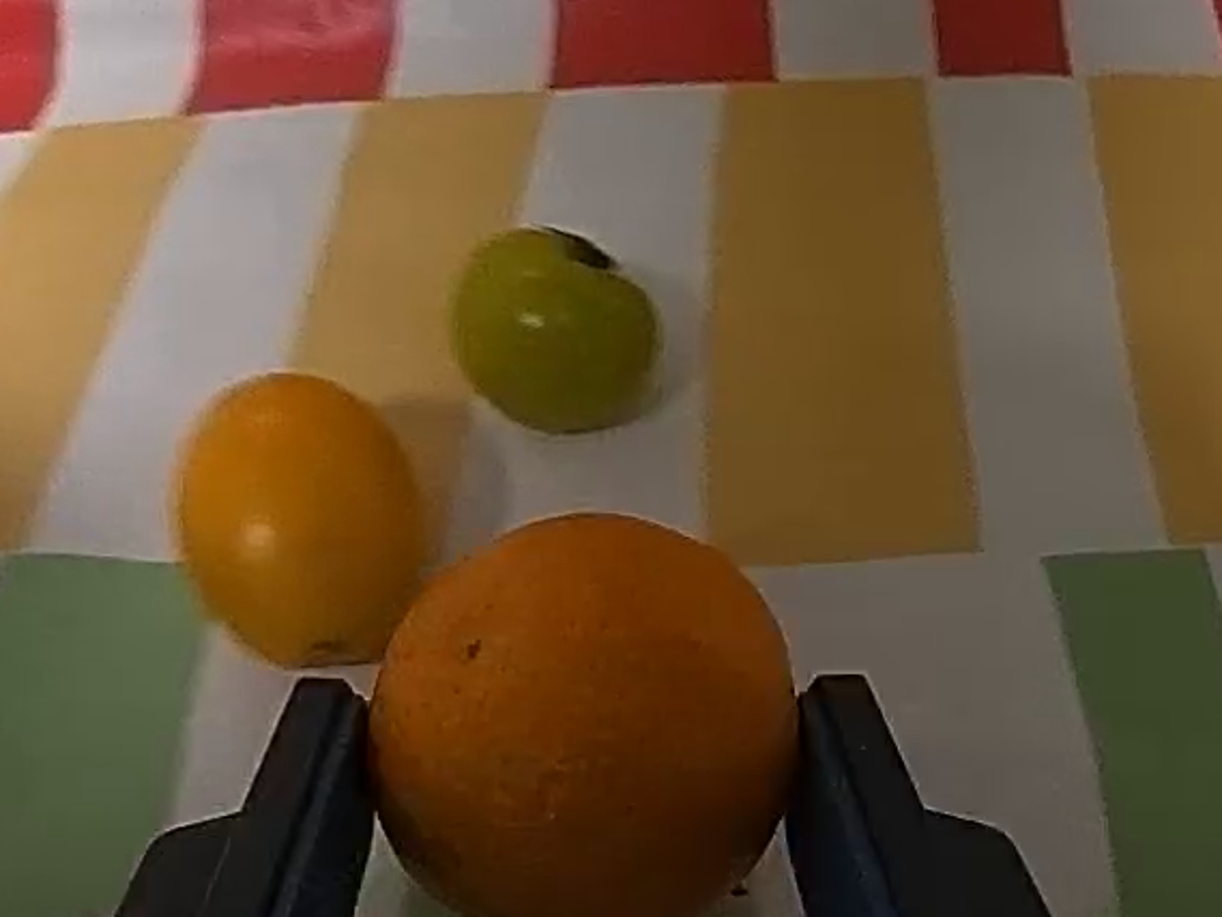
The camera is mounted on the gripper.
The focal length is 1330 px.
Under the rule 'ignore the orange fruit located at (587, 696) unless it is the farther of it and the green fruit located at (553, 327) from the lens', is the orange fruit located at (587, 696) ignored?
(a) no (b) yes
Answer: (b)
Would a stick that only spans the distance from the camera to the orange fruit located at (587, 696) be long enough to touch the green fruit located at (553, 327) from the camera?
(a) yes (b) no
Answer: (b)
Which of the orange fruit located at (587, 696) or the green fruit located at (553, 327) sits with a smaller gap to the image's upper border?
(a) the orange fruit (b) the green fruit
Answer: (b)
